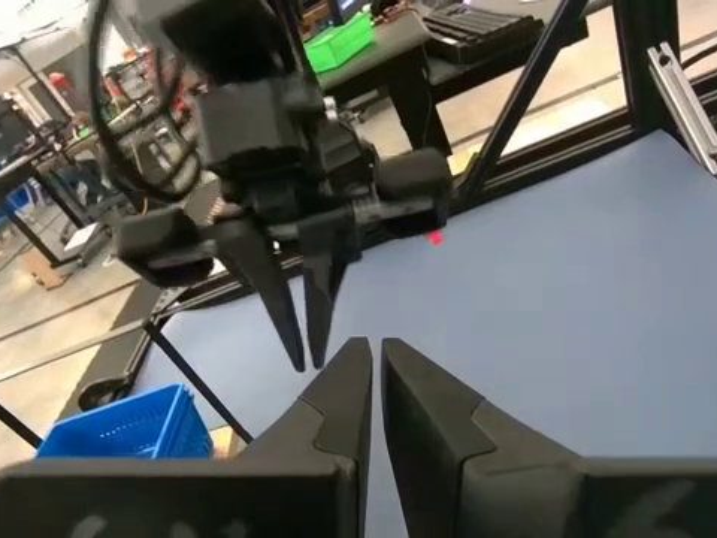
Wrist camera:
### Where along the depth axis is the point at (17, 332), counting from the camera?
approximately 148.5 in

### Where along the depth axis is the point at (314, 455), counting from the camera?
approximately 2.2 in

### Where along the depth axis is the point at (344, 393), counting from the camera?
approximately 3.0 in

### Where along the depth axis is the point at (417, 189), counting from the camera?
approximately 10.7 in

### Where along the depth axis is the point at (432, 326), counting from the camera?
approximately 20.3 in

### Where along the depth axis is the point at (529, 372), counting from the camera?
approximately 16.7 in

